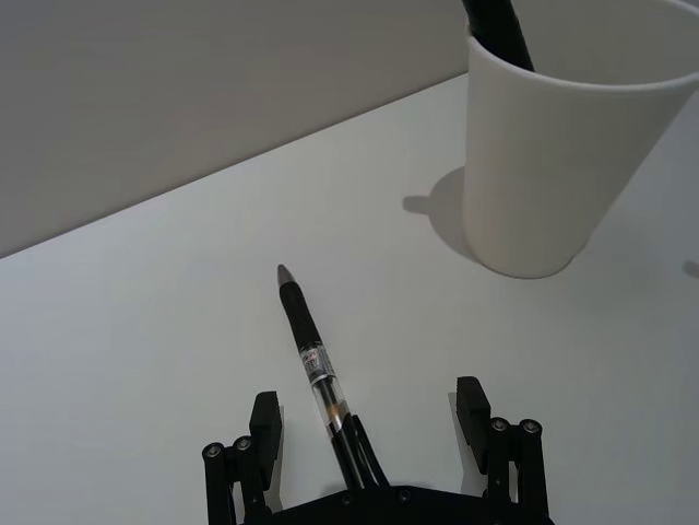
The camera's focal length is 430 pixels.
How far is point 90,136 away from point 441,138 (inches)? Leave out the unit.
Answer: 8.8
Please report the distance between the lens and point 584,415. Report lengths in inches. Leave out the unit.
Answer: 7.1
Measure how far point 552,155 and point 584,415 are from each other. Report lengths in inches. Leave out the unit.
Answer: 4.3
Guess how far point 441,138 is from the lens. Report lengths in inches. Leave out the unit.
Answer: 12.2
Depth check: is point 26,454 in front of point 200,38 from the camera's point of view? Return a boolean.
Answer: True
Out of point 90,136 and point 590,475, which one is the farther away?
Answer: point 90,136
